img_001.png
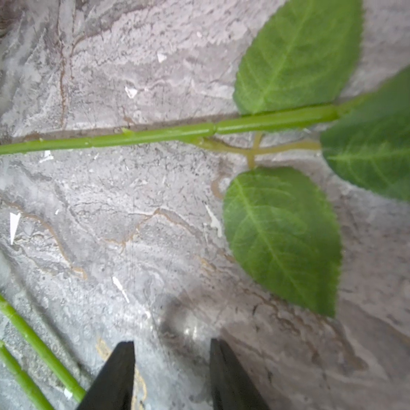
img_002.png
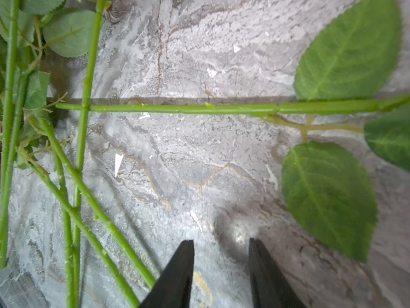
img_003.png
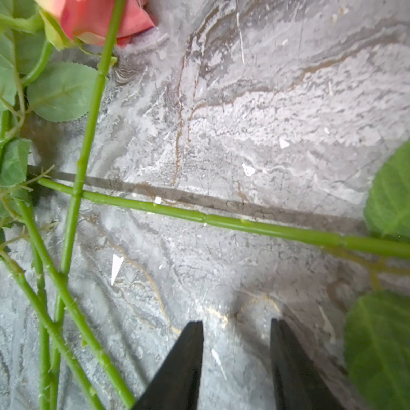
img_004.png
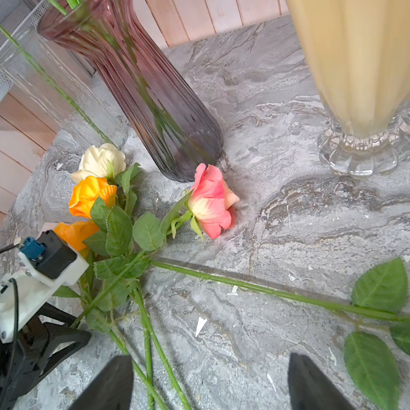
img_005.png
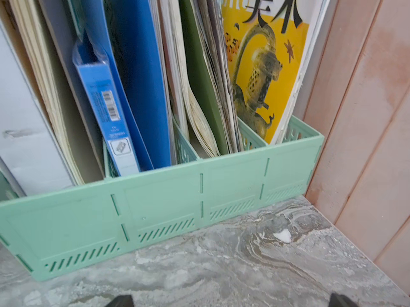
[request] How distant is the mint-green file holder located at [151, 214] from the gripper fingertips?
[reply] About 14.8cm
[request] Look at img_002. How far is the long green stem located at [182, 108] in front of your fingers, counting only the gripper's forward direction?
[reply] About 4.4cm
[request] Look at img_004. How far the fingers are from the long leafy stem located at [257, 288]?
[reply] About 17.8cm
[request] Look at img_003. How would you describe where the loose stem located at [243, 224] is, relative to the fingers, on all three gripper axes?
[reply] Right: 0.1cm; up: 3.5cm; forward: 2.4cm
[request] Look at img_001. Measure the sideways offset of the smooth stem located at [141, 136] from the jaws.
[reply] Left: 1.4cm
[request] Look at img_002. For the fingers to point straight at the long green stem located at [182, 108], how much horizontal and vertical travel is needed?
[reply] Left: 2.6cm; up: 5.9cm
